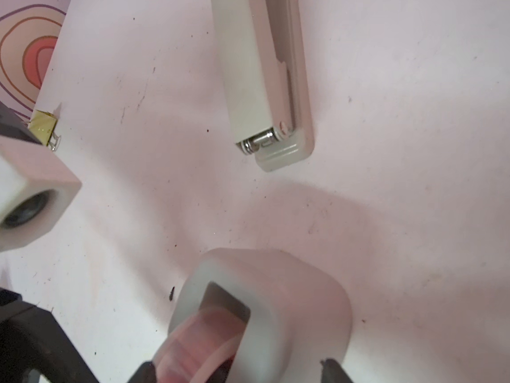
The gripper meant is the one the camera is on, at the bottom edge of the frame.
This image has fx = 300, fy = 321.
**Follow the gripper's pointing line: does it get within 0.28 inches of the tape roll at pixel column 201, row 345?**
No

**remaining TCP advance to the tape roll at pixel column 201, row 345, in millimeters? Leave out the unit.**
15

